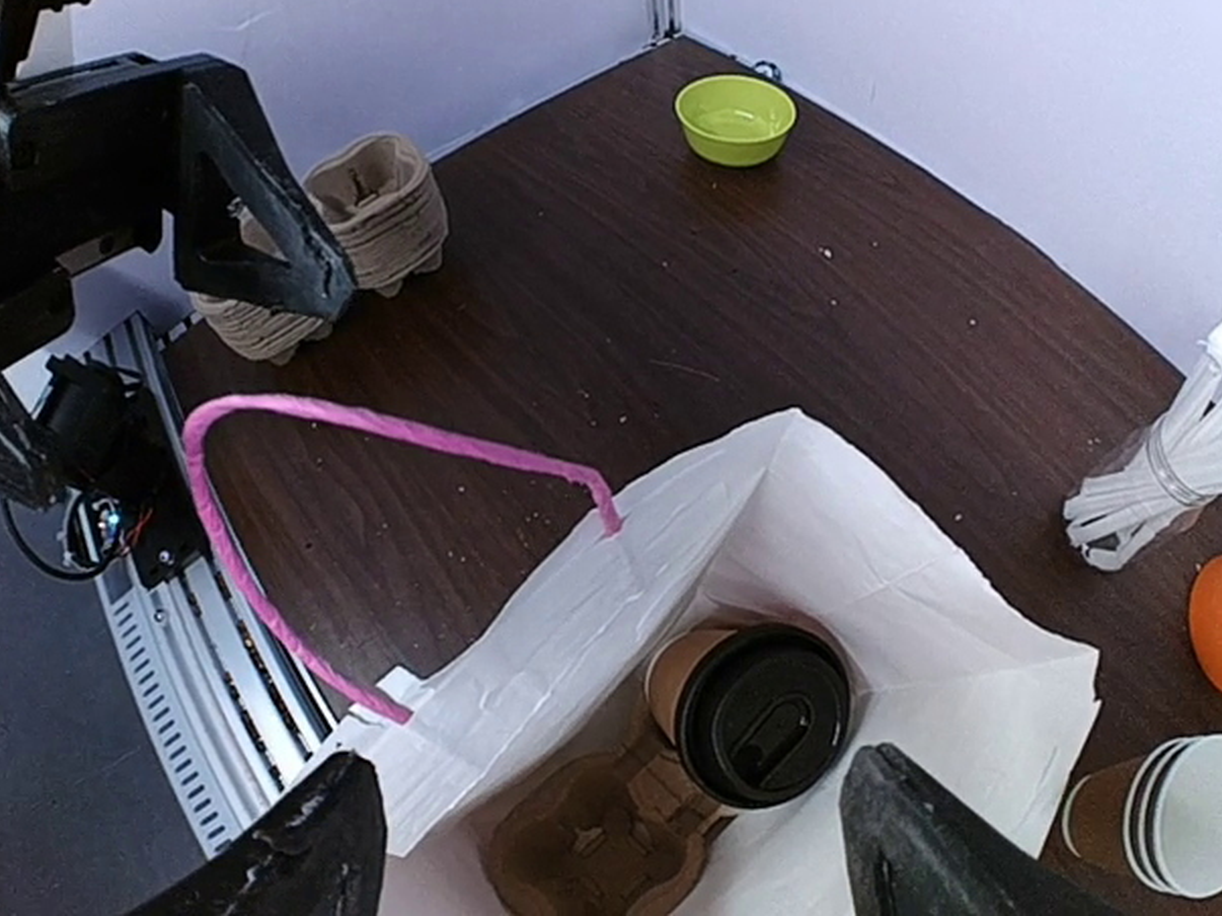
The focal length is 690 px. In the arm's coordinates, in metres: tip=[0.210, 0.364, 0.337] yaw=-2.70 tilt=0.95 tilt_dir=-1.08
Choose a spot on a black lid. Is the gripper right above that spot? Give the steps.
Black lid: at (765, 704)
Spot straight below the gripper: (651, 793)
Gap right in the picture ≈ 0.052 m
Gap up in the picture ≈ 0.036 m
Picture right, in the arm's axes = (cos(yaw), sin(yaw)) = (cos(-2.70), sin(-2.70)) = (-0.904, -0.427)
Picture up, in the arm's axes = (-sin(yaw), cos(yaw)) = (0.427, -0.904)
Move = gap right × picture right + gap up × picture up = 0.052 × (-0.904, -0.427) + 0.036 × (0.427, -0.904) = (-0.032, -0.055) m
New position = tip + move = (0.210, 0.364) + (-0.032, -0.055) = (0.178, 0.309) m
Length of the move = √((-0.032)² + (-0.055)²) = 0.064 m
Lined up (within 0.02 m)? 0.064 ≥ 0.02, so no
